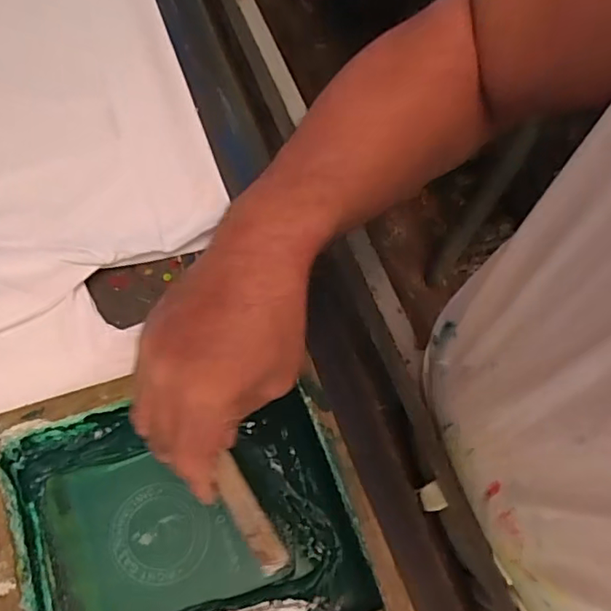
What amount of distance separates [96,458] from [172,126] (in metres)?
0.342

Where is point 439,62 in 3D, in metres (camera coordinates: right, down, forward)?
(0.078, -0.142, 0.349)

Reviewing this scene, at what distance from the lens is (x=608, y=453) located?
276mm

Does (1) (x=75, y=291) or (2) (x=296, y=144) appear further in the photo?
(1) (x=75, y=291)

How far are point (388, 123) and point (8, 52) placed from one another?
497mm

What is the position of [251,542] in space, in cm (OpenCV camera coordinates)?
(-3.0, 12.9, 28.8)

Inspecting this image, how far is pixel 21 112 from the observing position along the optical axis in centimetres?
57.3

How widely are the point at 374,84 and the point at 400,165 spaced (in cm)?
5.0

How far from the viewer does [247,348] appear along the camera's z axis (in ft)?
0.926

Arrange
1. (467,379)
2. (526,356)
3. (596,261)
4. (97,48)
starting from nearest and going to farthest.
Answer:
1. (596,261)
2. (526,356)
3. (467,379)
4. (97,48)

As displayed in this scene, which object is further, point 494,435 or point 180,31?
point 180,31

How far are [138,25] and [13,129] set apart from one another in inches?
8.25

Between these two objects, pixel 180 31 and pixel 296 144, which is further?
pixel 180 31

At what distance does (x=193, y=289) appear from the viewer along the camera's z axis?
30.0 centimetres

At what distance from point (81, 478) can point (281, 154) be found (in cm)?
28.4

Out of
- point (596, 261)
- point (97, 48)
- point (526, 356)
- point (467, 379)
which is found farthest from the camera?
point (97, 48)

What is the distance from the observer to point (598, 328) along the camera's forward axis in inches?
10.93

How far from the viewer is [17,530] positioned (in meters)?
0.363

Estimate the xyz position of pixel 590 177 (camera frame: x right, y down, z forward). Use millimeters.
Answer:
(136, -60, 282)

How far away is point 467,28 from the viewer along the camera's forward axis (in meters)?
0.354

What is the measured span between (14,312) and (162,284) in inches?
4.97

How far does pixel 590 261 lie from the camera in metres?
0.283

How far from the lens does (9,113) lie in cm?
57.0
